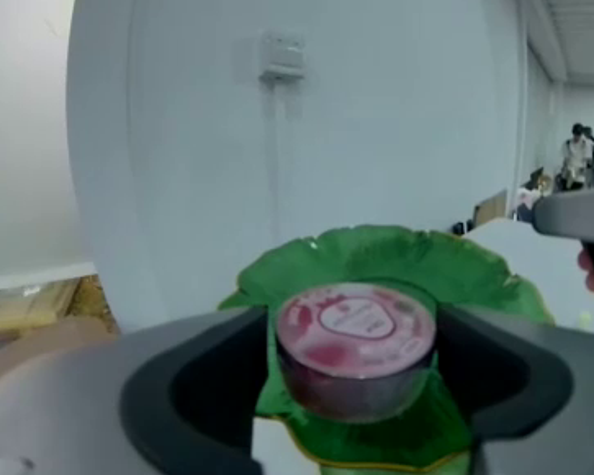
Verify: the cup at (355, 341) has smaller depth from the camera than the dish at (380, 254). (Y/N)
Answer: Y.
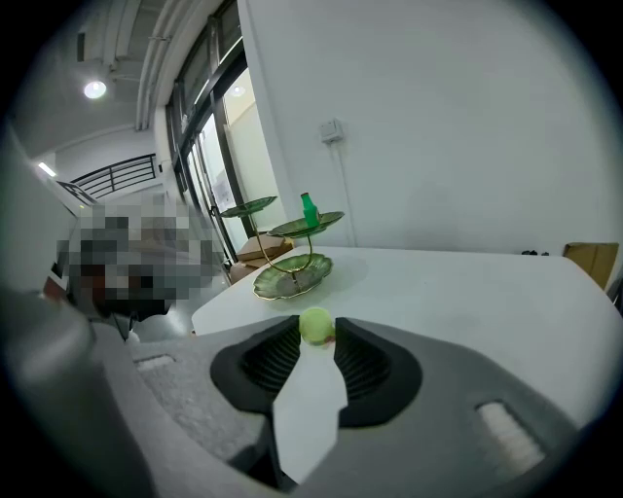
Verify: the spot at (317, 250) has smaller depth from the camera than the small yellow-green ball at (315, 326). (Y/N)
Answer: N.
